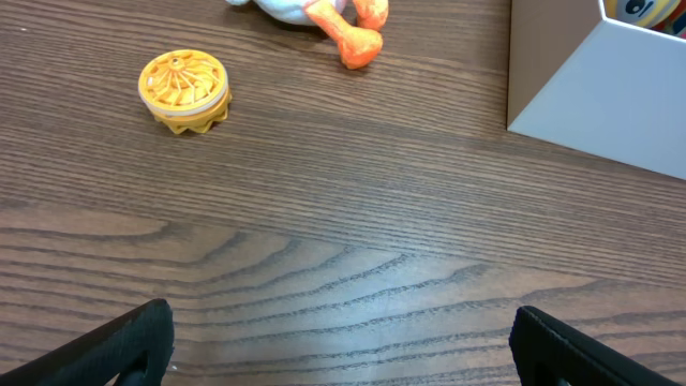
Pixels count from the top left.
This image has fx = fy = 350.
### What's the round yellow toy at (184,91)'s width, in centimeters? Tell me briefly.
5.0 cm wide.

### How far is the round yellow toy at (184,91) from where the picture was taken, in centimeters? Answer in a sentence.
It's about 20.2 cm away.

